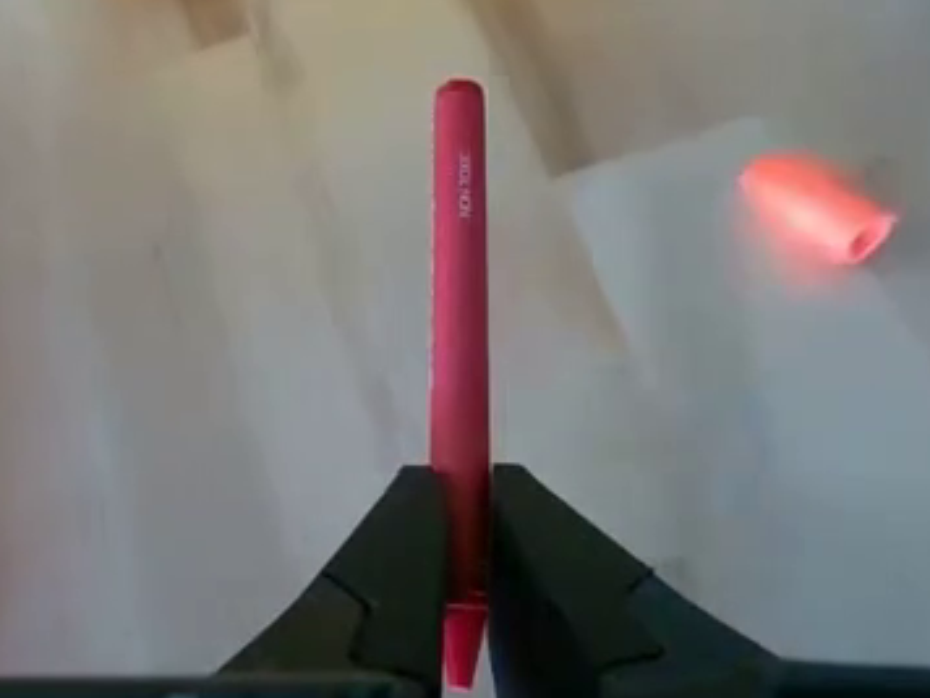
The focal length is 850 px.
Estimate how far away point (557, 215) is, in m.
0.152
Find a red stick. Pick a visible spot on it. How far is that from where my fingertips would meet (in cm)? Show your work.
Where the fingertips would meet: pixel (468, 513), depth: about 11.0 cm
Red stick: pixel (463, 166), depth: about 11.2 cm
Ahead = object depth - fingertip depth = 11.2 - 11.0 = 0.2 cm
Right of the fingertips: about 0.0 cm
Down from the fingertips: about -4.5 cm
Distance = sqrt(ahead^2 + right^2 + down^2) = sqrt(0.2^2 + 0.0^2 + (-4.5)^2) = 4.5 cm
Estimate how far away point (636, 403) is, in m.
0.137
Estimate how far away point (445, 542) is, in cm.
8.3
